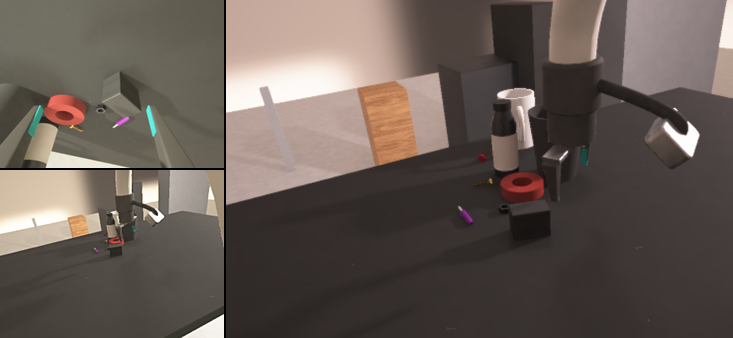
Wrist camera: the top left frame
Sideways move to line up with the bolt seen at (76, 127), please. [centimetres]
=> Left: 5.7 centimetres
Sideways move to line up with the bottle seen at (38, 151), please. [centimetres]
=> Left: 10.7 centimetres
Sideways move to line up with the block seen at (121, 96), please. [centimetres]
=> Right: 2.7 centimetres
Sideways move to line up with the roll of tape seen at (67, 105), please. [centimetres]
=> Left: 5.3 centimetres
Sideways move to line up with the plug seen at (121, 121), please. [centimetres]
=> Right: 3.8 centimetres
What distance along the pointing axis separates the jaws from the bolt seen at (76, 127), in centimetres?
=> 7.3 centimetres
